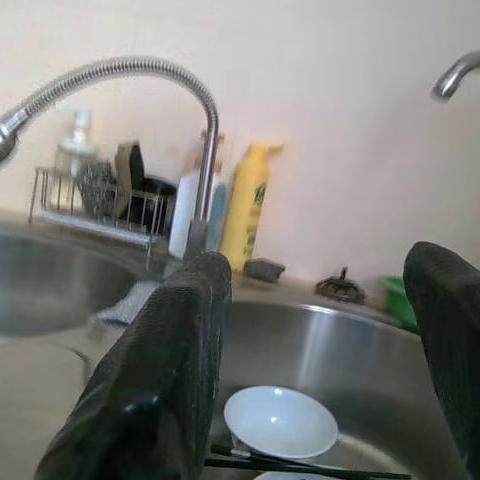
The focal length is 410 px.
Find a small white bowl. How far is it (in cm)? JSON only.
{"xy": [280, 422], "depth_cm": 48.3}
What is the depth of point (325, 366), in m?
0.54
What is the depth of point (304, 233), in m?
0.64
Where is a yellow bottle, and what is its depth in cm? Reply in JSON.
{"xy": [245, 209], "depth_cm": 60.6}
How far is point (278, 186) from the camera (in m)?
0.64
